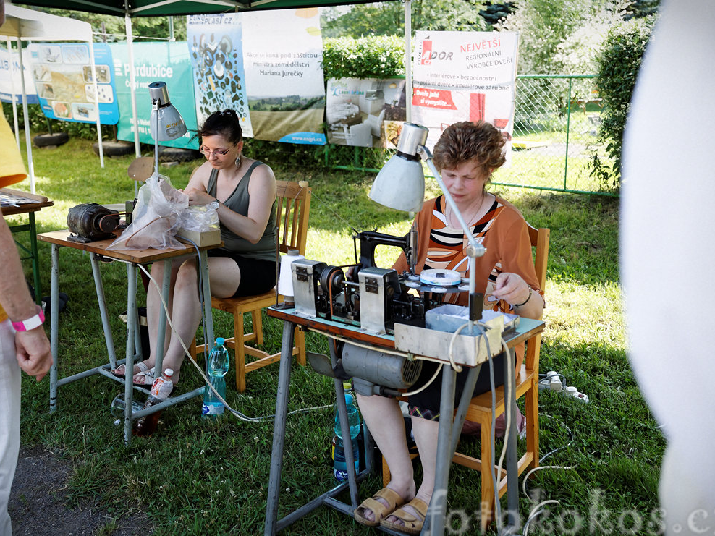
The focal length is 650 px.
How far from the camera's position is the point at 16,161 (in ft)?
4.84

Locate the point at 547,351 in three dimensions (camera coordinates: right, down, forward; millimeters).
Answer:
(1045, 458, 3613)

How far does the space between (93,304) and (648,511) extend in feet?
11.8

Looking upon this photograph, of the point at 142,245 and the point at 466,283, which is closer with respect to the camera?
the point at 466,283

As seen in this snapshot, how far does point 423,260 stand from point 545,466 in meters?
0.94

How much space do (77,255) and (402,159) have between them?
15.5 ft

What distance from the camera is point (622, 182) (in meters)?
6.25

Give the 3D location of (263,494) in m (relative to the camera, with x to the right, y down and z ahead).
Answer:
(-0.35, 0.86, 2.45)

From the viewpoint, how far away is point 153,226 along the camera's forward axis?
2818mm

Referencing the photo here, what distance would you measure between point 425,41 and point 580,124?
2.60 meters

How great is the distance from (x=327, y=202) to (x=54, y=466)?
500cm

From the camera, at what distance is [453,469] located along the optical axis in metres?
2.57

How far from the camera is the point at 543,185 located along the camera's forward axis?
23.7 ft

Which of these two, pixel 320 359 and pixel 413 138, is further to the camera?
pixel 320 359

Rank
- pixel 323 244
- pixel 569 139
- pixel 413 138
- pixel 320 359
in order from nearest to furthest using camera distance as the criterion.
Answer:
pixel 413 138, pixel 320 359, pixel 323 244, pixel 569 139

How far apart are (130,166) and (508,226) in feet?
6.37

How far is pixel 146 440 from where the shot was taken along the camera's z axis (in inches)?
110

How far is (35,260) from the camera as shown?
4.25 metres

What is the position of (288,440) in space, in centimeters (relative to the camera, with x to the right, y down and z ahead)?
(-30, 74, 280)

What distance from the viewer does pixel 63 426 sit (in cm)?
293

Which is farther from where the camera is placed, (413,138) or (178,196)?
(178,196)

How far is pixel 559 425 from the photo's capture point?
2.84 metres

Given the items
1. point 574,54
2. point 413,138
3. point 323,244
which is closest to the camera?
point 413,138
